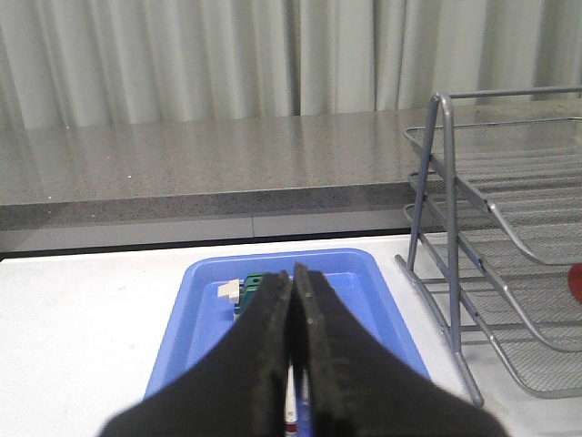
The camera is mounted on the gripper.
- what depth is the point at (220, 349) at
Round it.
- 8 centimetres
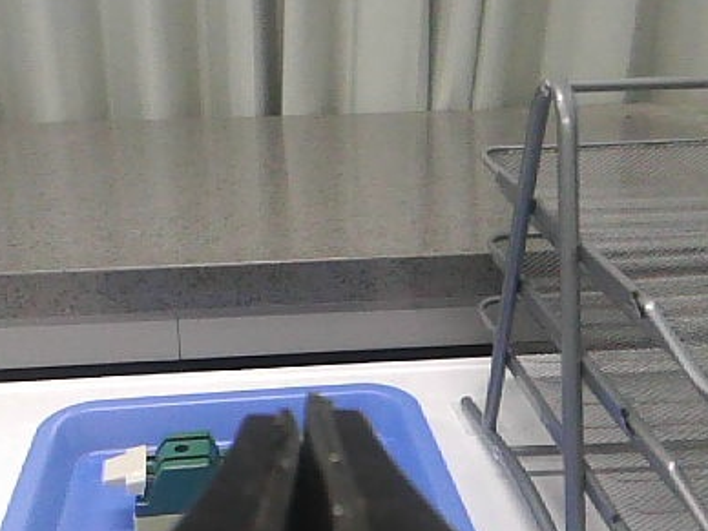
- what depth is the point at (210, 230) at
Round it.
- 78 centimetres
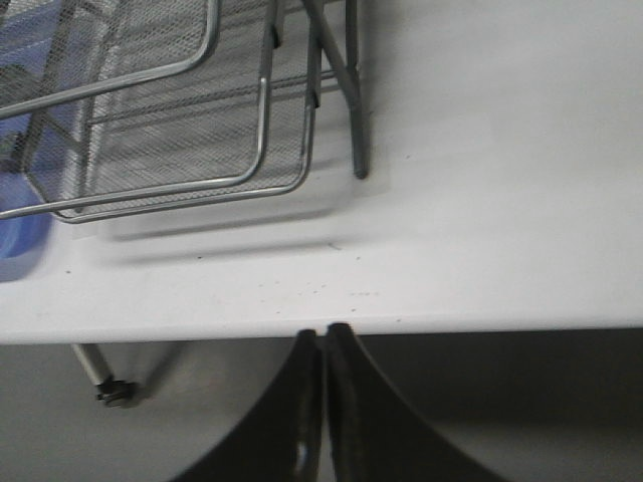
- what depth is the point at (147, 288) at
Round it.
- 41 centimetres
